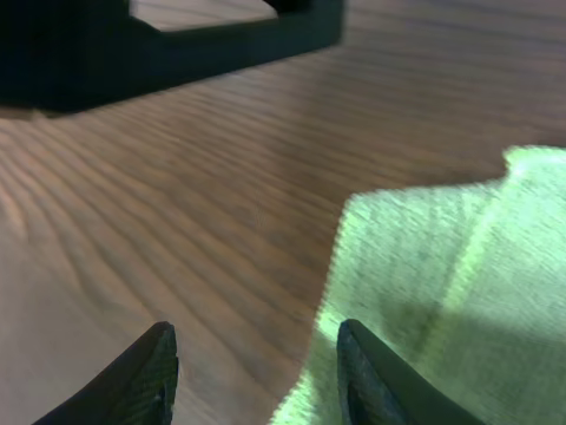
the green cloth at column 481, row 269 offset above or below gripper aim (wrist camera) ... up 6 mm
the green cloth horizontal offset from tool tip ... right 71 mm
the green cloth ahead of fingertips along the gripper's axis ... 28 mm
